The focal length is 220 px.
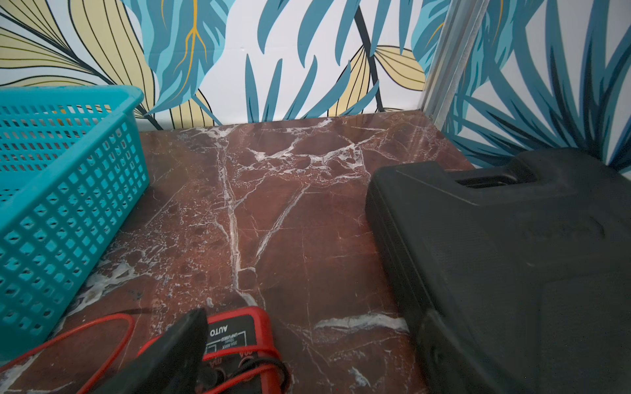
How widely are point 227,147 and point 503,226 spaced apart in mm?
345

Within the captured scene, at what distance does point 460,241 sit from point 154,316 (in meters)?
0.254

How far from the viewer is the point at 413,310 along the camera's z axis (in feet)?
0.537

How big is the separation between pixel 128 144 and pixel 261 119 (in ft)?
0.786

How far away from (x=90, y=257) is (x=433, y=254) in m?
0.299

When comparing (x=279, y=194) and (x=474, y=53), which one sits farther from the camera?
(x=474, y=53)

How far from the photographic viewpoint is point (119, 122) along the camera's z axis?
0.669 feet

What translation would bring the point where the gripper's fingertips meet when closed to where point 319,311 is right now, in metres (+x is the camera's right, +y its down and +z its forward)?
(0.008, 0.044, 0.097)

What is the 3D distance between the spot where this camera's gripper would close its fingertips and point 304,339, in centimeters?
10.2

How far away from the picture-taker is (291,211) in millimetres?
266

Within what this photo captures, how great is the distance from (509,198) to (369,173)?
153mm

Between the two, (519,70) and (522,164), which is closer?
(522,164)

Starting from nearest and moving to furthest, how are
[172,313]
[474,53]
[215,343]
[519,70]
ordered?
[215,343] → [172,313] → [519,70] → [474,53]

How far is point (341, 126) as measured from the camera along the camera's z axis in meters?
0.390

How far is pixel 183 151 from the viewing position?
0.348 m

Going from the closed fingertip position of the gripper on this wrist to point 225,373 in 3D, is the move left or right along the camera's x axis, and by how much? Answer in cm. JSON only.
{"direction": "left", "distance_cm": 5.1}

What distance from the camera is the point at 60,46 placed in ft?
1.069

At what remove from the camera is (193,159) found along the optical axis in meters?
0.334

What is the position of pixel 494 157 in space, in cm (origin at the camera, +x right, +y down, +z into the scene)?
(29.1, -5.5, 34.9)

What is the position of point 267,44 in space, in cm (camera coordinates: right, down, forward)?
(-6.9, -22.8, 36.2)

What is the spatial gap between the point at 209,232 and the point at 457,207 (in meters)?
0.244

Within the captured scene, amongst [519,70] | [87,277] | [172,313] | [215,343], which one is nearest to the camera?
[215,343]

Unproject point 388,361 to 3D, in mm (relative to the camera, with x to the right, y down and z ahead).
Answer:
(59, 119, 168)

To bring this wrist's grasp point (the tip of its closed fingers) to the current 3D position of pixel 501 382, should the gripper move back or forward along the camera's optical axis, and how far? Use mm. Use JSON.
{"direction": "back", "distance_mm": 36}

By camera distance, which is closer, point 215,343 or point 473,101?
point 215,343

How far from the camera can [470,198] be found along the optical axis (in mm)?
187

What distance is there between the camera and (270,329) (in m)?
0.158
